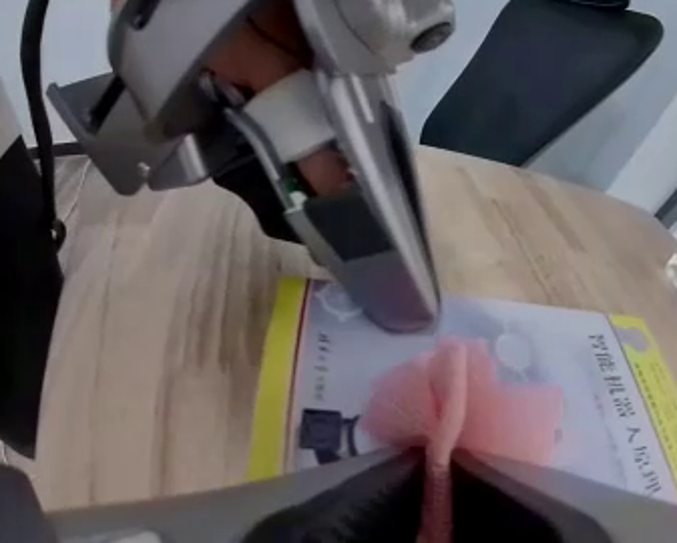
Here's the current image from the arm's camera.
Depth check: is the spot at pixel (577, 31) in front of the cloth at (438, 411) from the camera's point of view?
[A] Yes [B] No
B
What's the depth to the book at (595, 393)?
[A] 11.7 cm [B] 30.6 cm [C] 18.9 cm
A
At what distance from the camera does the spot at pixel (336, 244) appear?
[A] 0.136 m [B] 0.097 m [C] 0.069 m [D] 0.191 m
B
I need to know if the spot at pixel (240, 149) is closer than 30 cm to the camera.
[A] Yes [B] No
A
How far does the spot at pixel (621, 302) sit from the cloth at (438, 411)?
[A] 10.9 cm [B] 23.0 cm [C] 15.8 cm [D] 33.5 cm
B
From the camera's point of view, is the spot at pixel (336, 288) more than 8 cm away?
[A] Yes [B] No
A
